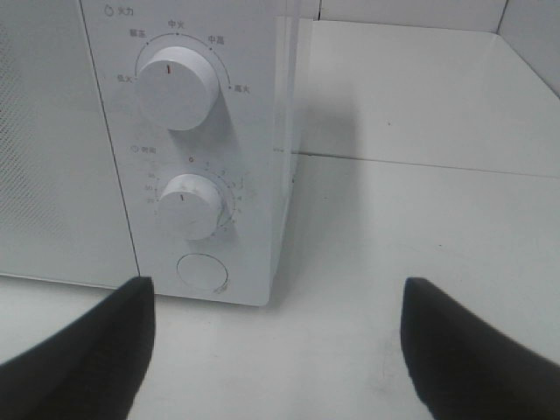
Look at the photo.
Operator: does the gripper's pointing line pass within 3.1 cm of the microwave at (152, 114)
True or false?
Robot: false
